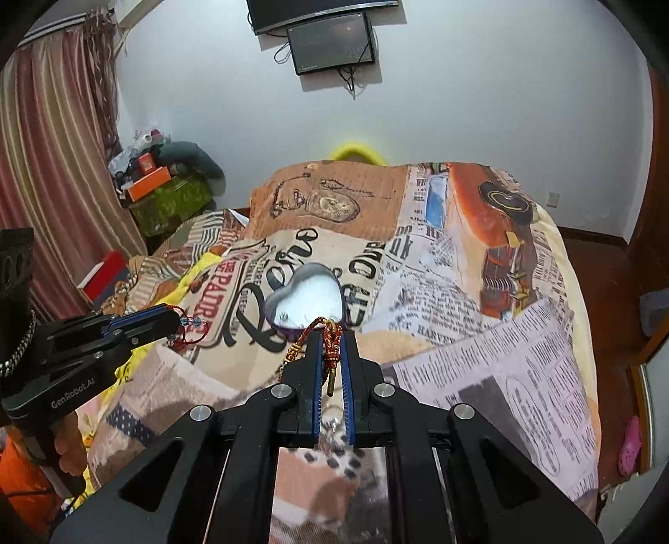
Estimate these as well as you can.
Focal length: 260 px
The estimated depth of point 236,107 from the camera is 122.2cm.
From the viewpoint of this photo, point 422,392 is 21.1cm away.
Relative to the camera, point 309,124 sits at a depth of 123.0cm.
